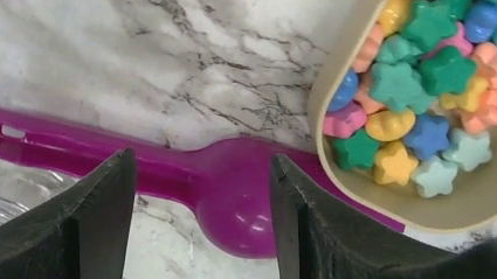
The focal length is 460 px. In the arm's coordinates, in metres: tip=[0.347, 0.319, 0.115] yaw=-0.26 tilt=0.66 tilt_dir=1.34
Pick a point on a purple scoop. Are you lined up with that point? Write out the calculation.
Purple scoop: at (202, 185)
Spot straight below the gripper: (212, 103)
Error right in the image ≈ -0.004 m
Error up in the image ≈ -0.035 m
Image right, in the arm's axes = (cos(yaw), sin(yaw)) = (cos(-0.26), sin(-0.26)) = (0.966, -0.257)
Image up, in the arm's axes = (-sin(yaw), cos(yaw)) = (0.257, 0.966)
Move = error right × image right + error up × image up = -0.004 × (0.966, -0.257) + (-0.035) × (0.257, 0.966) = (-0.013, -0.033) m
New position = tip + move = (0.347, 0.319) + (-0.013, -0.033) = (0.334, 0.286) m
Distance to move = √((-0.013)² + (-0.033)²) = 0.035 m
Lined up (within 0.02 m)? 0.035 ≥ 0.02, so no
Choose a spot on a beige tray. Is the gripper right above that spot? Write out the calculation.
Beige tray: at (473, 199)
Spot straight below the gripper: (212, 103)
Error right in the image ≈ 0.128 m
Error up in the image ≈ -0.044 m
Image right, in the arm's axes = (cos(yaw), sin(yaw)) = (cos(-0.26), sin(-0.26)) = (0.966, -0.257)
Image up, in the arm's axes = (-sin(yaw), cos(yaw)) = (0.257, 0.966)
Move = error right × image right + error up × image up = 0.128 × (0.966, -0.257) + (-0.044) × (0.257, 0.966) = (0.112, -0.075) m
New position = tip + move = (0.347, 0.319) + (0.112, -0.075) = (0.459, 0.244) m
Distance to move = √(0.112² + (-0.075)²) = 0.135 m
Lined up (within 0.02 m)? 0.135 ≥ 0.02, so no
